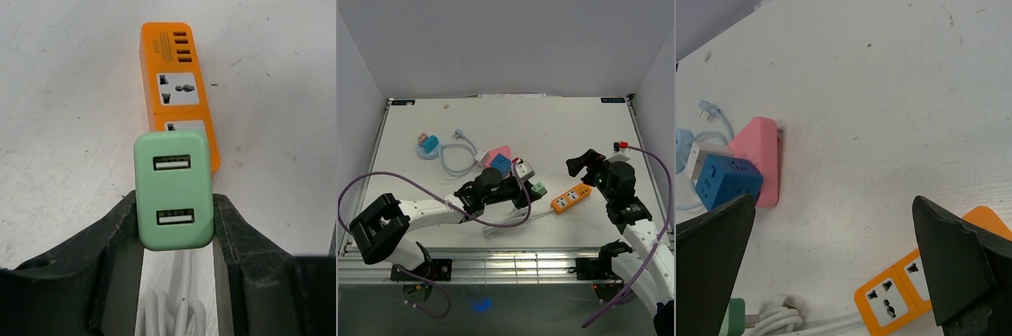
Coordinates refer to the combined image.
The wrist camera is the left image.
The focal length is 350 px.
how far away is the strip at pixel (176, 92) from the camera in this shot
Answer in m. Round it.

0.30 m

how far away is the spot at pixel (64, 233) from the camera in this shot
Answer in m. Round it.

0.27 m

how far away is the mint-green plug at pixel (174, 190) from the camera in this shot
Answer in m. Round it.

0.12 m

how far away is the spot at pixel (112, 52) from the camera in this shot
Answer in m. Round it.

0.35 m

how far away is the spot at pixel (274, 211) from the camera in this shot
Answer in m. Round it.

0.30 m

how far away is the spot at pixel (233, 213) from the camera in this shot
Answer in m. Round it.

0.12 m

